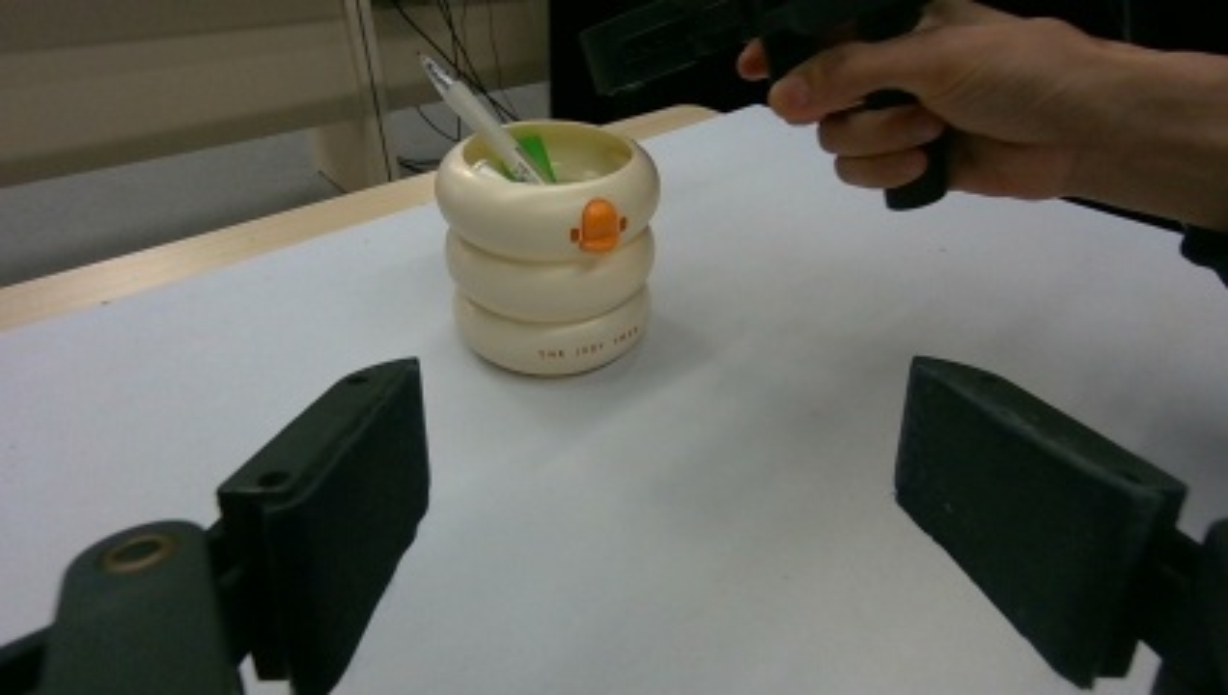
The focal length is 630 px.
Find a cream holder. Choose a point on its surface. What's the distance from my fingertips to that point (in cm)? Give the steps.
Where the fingertips would meet: pixel (671, 384), depth ~ 11.2 cm
Cream holder: pixel (551, 244), depth ~ 25.7 cm
Ahead = object depth - fingertip depth = 25.7 - 11.2 = 14.5 cm
Right of the fingertips ~ -3.5 cm
Down from the fingertips ~ -4.8 cm
Distance = sqrt(ahead**2 + right**2 + down**2) = sqrt(14.5**2 + (-3.5)**2 + (-4.8)**2) = 15.7 cm
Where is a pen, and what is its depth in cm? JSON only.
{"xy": [459, 97], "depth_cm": 27.6}
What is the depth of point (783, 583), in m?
0.224
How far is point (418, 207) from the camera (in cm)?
45.8
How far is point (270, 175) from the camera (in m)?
2.131
